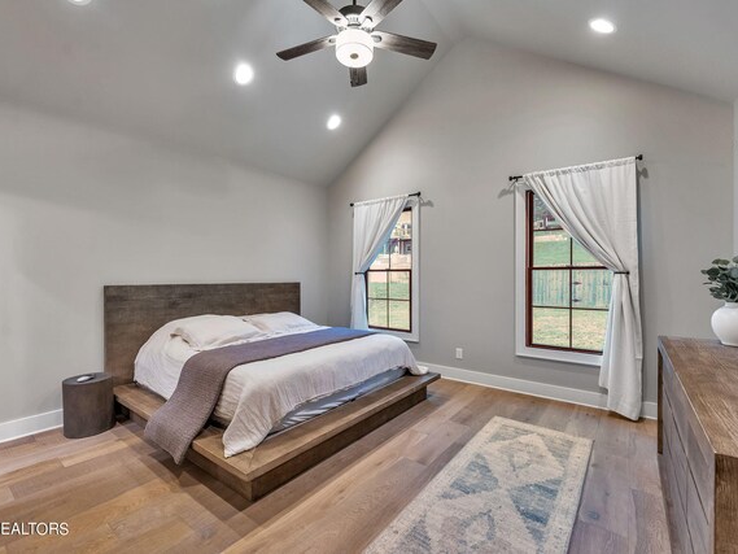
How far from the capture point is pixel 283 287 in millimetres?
4720

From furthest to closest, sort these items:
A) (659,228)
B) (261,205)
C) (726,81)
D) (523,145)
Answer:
(261,205)
(523,145)
(659,228)
(726,81)

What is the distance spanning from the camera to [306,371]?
2.49 meters

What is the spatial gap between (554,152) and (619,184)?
68 cm

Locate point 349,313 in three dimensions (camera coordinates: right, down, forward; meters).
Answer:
(-0.29, 0.53, 5.19)

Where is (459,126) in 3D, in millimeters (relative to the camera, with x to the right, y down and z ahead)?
(1055, -1752, 4139)

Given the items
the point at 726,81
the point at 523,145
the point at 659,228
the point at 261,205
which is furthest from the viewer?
the point at 261,205

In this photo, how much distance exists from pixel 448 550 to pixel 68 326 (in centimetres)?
334

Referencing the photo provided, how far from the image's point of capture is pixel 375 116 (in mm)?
4563

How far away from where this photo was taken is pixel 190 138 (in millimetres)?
3694

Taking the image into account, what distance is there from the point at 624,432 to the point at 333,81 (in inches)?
168

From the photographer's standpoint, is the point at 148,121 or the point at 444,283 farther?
the point at 444,283

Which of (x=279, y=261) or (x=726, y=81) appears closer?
(x=726, y=81)

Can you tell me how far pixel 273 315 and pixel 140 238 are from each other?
1527mm

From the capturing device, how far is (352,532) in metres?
1.76

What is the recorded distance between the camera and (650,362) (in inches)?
122

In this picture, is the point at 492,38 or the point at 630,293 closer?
the point at 630,293

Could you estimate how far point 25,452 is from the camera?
255 centimetres

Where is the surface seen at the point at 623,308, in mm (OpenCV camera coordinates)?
(2193, 269, 3078)

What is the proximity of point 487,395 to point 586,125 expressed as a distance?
2796 millimetres

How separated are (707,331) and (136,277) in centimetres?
504

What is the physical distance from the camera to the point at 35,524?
181 cm

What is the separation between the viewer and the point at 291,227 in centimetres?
493
